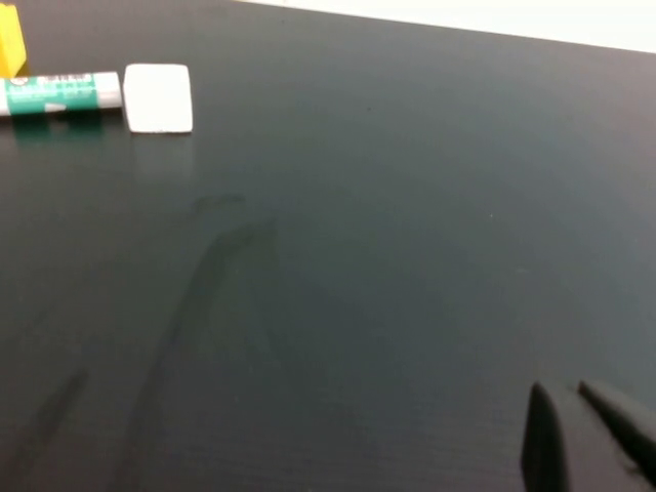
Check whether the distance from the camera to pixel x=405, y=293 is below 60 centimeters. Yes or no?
Yes
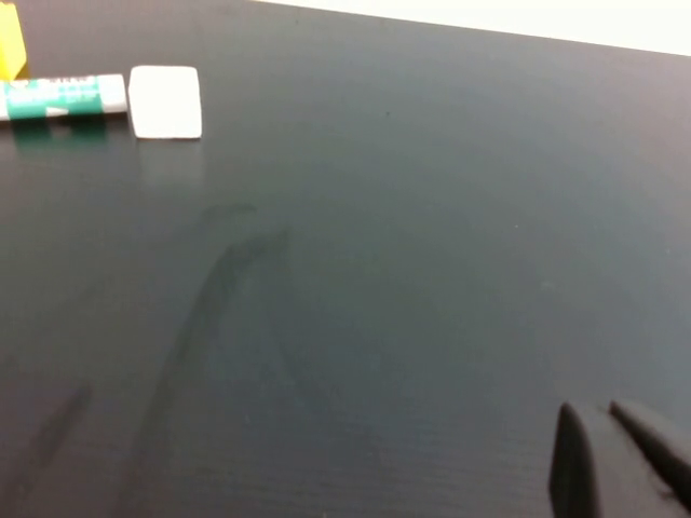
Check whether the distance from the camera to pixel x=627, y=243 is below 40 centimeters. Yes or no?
Yes
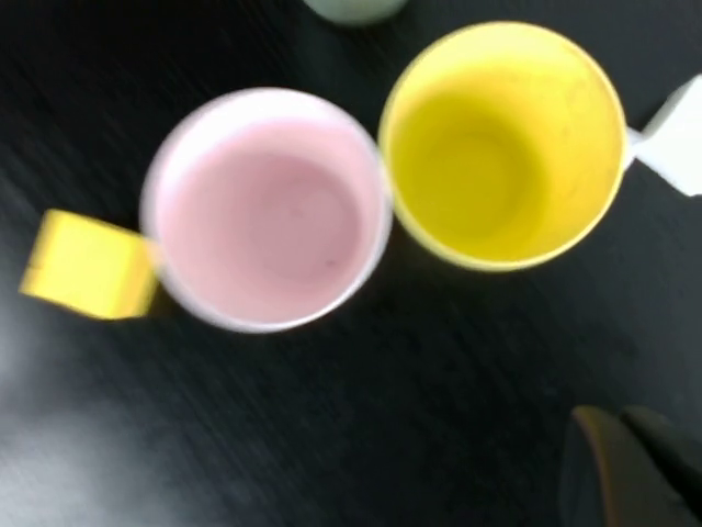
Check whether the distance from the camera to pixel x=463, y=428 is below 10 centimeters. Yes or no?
No
